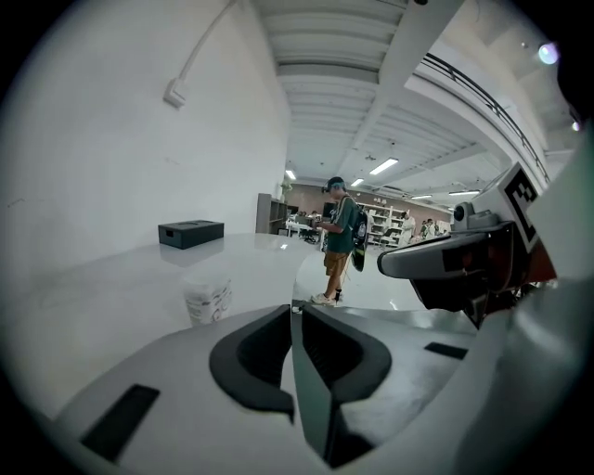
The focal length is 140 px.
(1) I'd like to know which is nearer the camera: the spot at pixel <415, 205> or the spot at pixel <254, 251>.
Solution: the spot at pixel <254, 251>
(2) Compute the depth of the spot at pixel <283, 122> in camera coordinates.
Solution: 1.63 m
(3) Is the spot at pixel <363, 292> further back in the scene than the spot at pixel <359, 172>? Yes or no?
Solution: no
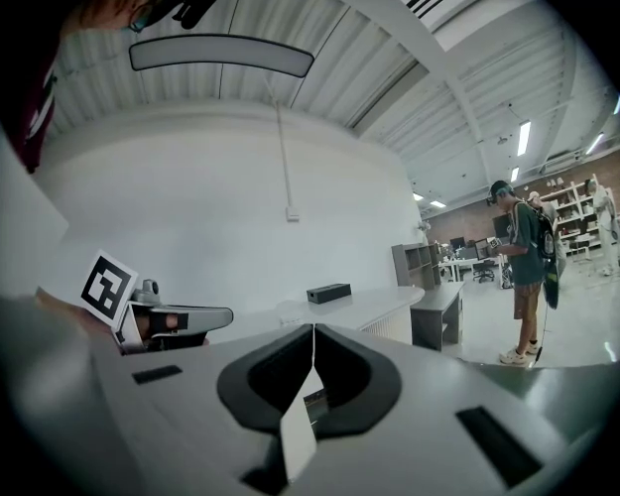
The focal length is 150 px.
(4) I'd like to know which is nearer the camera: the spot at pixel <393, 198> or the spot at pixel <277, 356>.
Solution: the spot at pixel <277, 356>
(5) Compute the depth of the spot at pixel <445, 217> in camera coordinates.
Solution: 3.62 m
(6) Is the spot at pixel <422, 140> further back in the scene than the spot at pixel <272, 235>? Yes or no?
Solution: yes
